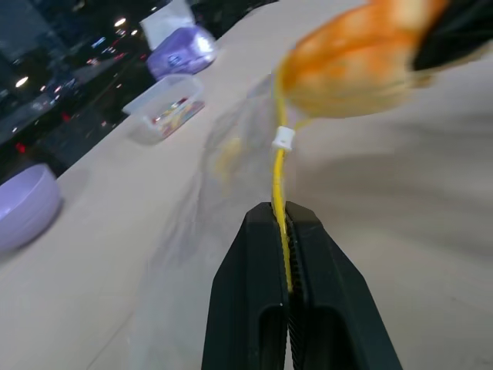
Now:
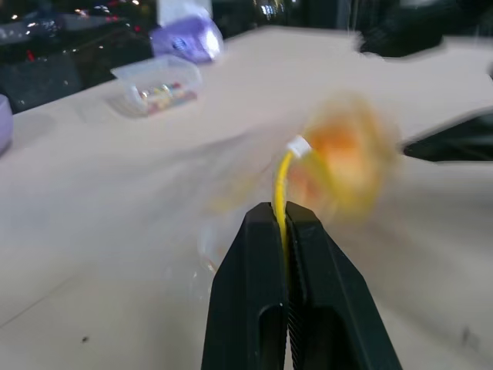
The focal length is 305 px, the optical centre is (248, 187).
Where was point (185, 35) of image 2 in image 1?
[177, 49]
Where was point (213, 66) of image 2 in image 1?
[211, 69]
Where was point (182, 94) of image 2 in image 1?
[190, 107]
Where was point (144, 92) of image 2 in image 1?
[157, 117]
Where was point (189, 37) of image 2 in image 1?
[181, 50]
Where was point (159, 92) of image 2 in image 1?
[169, 112]
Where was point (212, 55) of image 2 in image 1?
[210, 58]
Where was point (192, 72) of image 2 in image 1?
[192, 83]
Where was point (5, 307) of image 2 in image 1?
[92, 340]
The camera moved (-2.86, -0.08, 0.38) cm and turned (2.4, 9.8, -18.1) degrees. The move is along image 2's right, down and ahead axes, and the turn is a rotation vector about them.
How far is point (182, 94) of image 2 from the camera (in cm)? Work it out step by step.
Same point in image 1: (190, 107)
Lens distortion: small
With the camera's turn undone = (190, 107) rotated by (-2.4, -9.8, 18.1) degrees = (163, 95)
Parallax in x = 163 − 182 = -19 px
Pixels from centre = 163 − 248 = -85 px
Depth = (focal length × move right − pixels from centre × move ahead) ÷ parallax = (305 × (-2.86) − (-85) × 0.38) ÷ (-19) = (-872.3 − (-32.3)) ÷ (-19) = -840 ÷ (-19) = 44.2 cm
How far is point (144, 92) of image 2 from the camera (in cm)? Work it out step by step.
Same point in image 1: (157, 117)
Lens distortion: small
With the camera's turn undone = (157, 117) rotated by (-2.4, -9.8, 18.1) degrees = (125, 92)
Parallax in x = 125 − 144 = -19 px
Pixels from centre = 125 − 248 = -123 px
Depth = (focal length × move right − pixels from centre × move ahead) ÷ parallax = (305 × (-2.86) − (-123) × 0.38) ÷ (-19) = (-872.3 − (-46.74)) ÷ (-19) = -825.56 ÷ (-19) = 43.5 cm
